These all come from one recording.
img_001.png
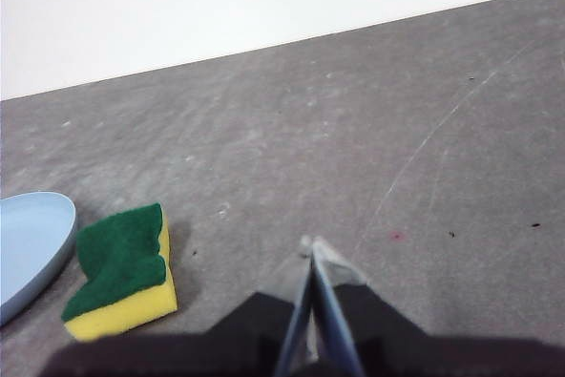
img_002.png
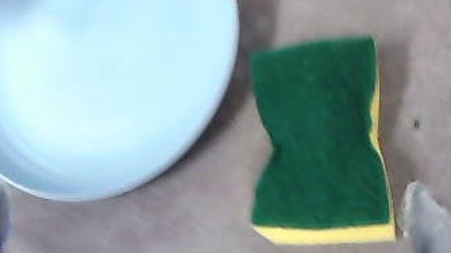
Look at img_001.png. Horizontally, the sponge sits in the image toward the left.
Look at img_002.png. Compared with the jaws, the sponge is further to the right in the image.
